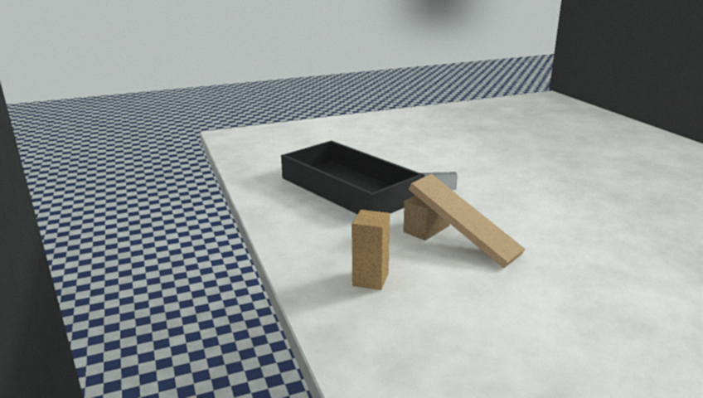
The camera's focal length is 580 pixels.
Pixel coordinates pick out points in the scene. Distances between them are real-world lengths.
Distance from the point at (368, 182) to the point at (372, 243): 301 mm
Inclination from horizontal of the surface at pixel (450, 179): 89°
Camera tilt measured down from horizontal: 25°
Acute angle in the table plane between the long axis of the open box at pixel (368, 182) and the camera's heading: 42°
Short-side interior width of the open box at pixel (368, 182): 96 mm
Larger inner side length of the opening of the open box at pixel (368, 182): 202 mm
